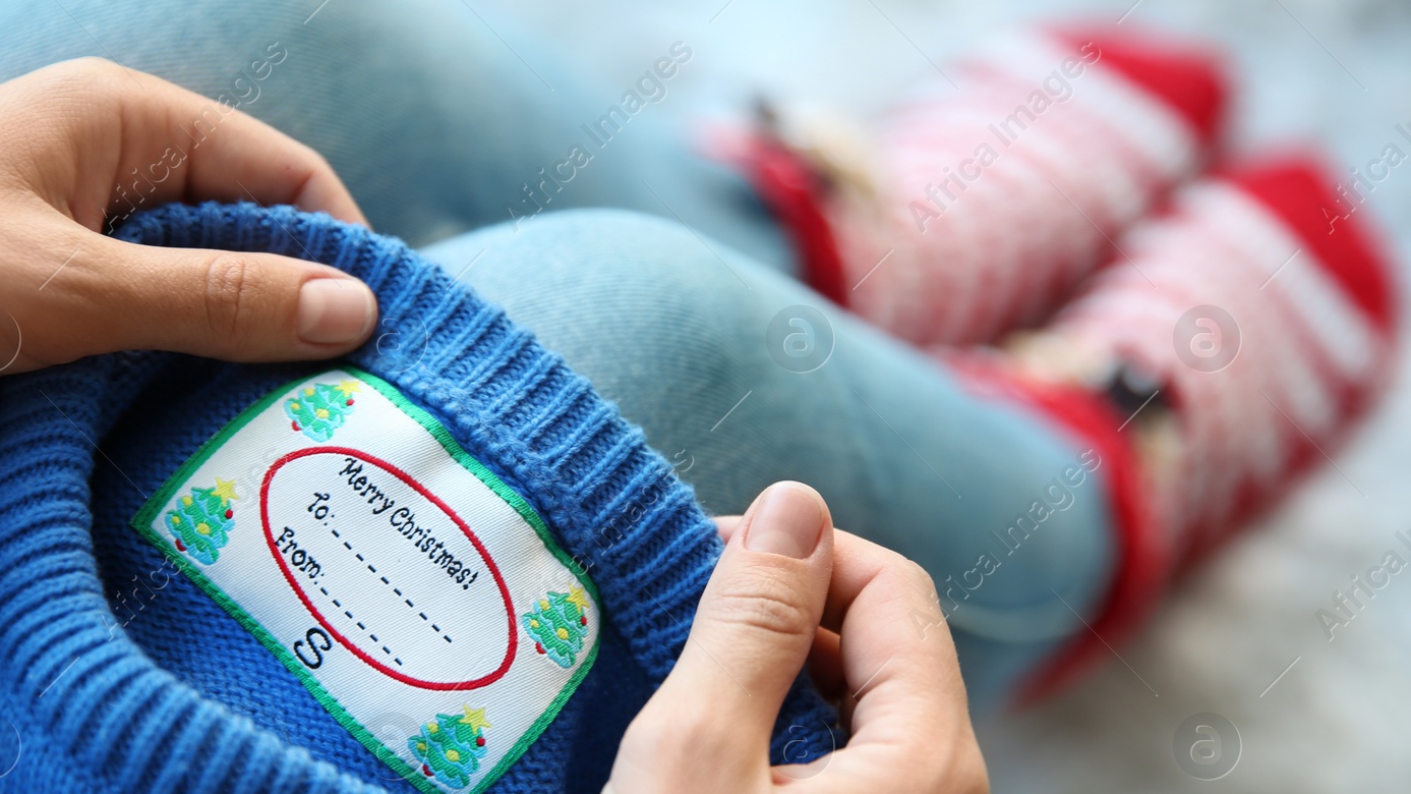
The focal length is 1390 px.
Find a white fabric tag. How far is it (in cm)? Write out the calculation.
Pixel: (385, 577)
Opposite edges: (222, 431), (550, 720)
Apparent span = sqrt((550 - 222)^2 + (720 - 431)^2) = 437 px
Real span ≈ 8.7 cm
Distance = focal length * real span / apparent span = 1390 * 8.7 / 437 = 27.7 cm
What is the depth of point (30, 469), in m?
0.27
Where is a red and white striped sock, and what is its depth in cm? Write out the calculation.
Pixel: (995, 182)
Opposite edges: (805, 261), (1224, 84)
Apparent span = sqrt((1224 - 805)^2 + (261 - 84)^2) = 455 px
Real span ≈ 17.5 cm
Distance = focal length * real span / apparent span = 1390 * 17.5 / 455 = 53.5 cm
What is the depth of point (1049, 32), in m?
0.57
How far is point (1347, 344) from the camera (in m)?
0.53
